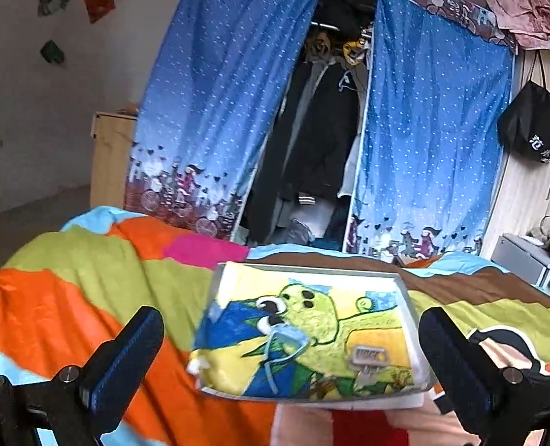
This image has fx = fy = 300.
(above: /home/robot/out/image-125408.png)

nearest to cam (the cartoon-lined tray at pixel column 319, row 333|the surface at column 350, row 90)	The cartoon-lined tray at pixel column 319, row 333.
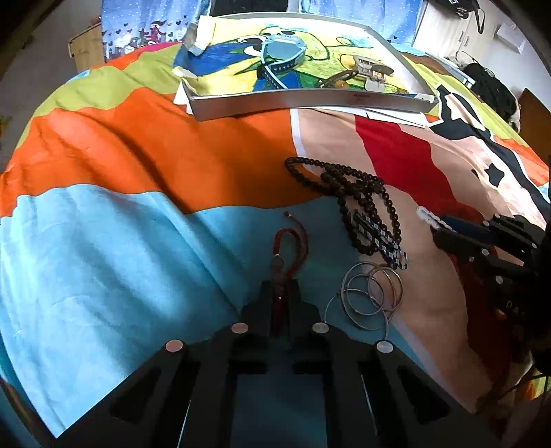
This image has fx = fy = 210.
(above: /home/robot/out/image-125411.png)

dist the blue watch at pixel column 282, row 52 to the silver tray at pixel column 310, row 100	9.3 cm.
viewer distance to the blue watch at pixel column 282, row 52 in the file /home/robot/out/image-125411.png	19.9 cm.
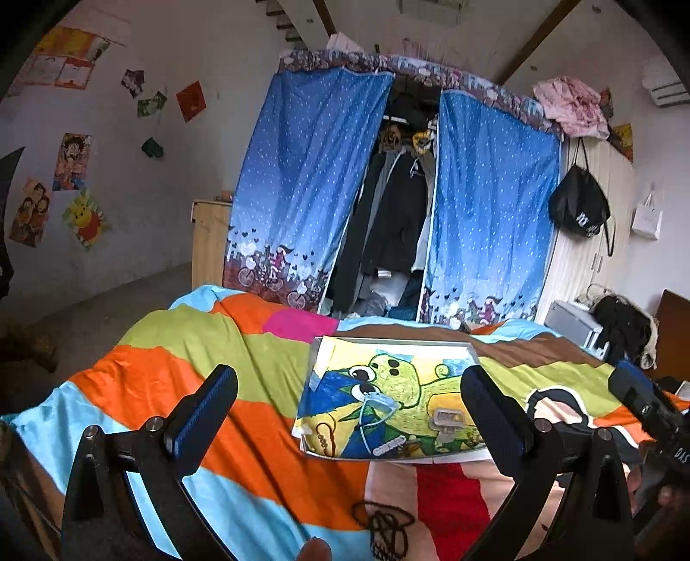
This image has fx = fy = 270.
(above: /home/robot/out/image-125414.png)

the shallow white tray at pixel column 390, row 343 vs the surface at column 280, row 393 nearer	The surface at column 280, row 393.
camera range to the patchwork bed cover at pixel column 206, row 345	49.3 cm.
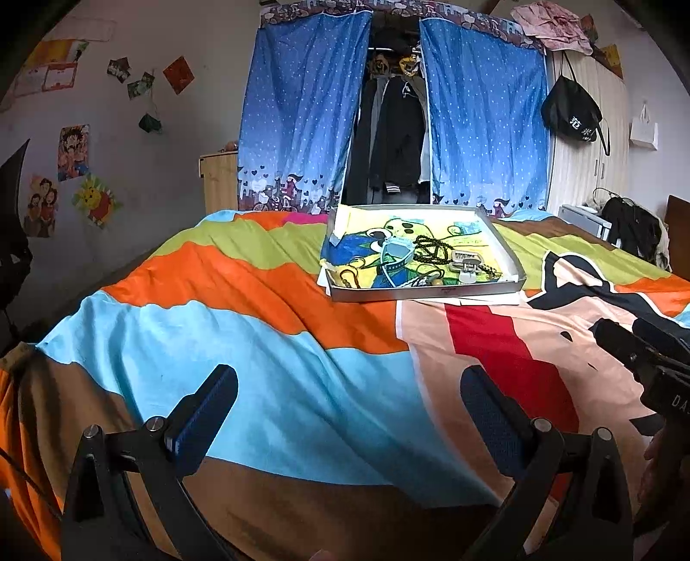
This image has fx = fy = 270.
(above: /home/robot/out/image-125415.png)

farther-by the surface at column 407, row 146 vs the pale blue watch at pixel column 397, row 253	68.9 cm.
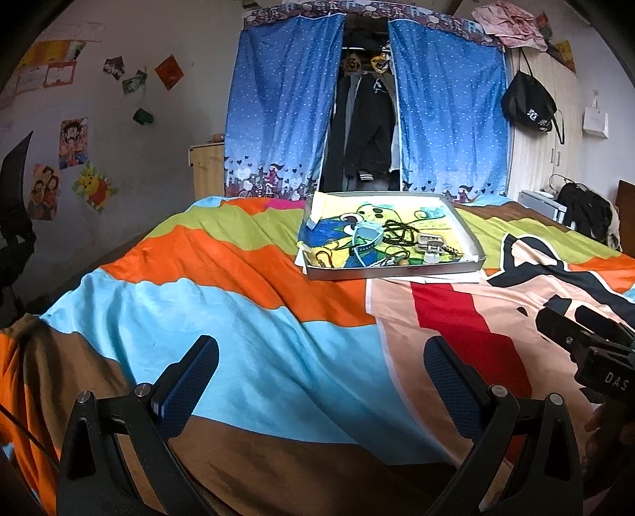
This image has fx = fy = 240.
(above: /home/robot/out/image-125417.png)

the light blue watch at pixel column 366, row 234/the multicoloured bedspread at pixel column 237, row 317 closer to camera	The multicoloured bedspread.
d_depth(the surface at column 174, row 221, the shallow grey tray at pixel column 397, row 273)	13.2 cm.
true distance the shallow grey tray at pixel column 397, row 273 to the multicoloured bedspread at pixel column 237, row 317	27.5 cm.
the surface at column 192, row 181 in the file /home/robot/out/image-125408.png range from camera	126.7 cm.
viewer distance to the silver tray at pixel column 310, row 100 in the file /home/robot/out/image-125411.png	19.6 cm.
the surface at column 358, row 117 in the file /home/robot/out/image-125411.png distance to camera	22.3 cm.
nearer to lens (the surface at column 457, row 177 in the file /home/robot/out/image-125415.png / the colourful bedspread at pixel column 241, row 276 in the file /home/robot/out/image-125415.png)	The colourful bedspread at pixel column 241, row 276 in the file /home/robot/out/image-125415.png.
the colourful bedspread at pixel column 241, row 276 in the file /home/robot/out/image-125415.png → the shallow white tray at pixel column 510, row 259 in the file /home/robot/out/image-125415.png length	50.2 cm.
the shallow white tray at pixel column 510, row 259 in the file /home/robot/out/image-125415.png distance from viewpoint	44.3 cm.
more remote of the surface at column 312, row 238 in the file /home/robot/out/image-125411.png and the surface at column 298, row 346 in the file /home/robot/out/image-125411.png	The surface at column 312, row 238 in the file /home/robot/out/image-125411.png.
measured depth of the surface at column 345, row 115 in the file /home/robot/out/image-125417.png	110.0 cm.
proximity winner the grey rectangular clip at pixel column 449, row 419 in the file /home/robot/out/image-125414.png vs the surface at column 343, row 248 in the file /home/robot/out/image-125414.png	The grey rectangular clip at pixel column 449, row 419 in the file /home/robot/out/image-125414.png.
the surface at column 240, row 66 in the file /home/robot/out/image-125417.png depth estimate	101.0 cm.
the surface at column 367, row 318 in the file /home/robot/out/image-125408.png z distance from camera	50.3 cm.
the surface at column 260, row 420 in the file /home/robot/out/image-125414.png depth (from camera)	38.7 cm.
